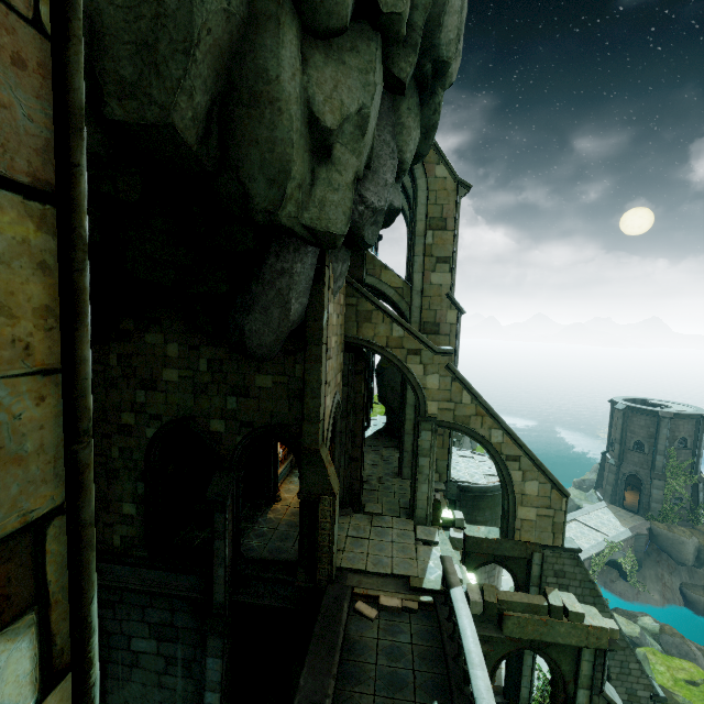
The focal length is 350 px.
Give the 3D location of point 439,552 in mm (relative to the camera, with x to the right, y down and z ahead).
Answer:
(3288, 7548, 13234)

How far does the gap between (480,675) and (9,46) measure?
397 inches

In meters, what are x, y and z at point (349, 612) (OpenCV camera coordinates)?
(-0.08, 7.79, 10.54)

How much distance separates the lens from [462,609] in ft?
28.3

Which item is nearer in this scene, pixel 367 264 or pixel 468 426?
pixel 468 426

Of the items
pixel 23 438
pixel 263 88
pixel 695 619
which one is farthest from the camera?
pixel 695 619

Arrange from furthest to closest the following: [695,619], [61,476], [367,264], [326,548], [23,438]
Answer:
[695,619], [367,264], [326,548], [61,476], [23,438]

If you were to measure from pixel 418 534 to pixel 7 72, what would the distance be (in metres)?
16.0

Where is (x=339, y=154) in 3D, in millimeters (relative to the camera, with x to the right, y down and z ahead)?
(-329, -5132, 9148)

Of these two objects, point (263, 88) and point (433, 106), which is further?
point (433, 106)

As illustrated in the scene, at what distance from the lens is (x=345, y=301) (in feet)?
48.5

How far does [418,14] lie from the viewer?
996cm

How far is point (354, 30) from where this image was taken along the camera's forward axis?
895cm

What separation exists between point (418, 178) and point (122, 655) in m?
23.6

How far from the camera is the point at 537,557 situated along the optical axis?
14633mm

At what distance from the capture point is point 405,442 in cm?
1916

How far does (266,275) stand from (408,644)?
10702 mm

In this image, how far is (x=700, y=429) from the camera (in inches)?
1207

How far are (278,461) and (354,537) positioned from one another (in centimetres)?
483

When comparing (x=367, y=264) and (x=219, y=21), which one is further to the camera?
(x=367, y=264)

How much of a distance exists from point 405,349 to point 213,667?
12.9 metres

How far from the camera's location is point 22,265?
1.34 m

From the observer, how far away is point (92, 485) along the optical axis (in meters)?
1.62
